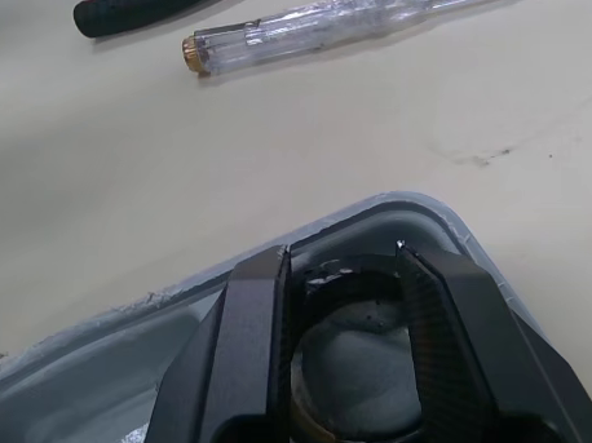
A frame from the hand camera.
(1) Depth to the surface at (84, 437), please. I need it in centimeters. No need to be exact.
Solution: 12
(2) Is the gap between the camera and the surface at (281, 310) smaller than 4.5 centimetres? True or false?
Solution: false
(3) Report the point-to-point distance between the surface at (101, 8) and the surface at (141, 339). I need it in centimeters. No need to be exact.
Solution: 15
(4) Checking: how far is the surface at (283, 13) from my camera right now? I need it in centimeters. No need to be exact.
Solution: 18
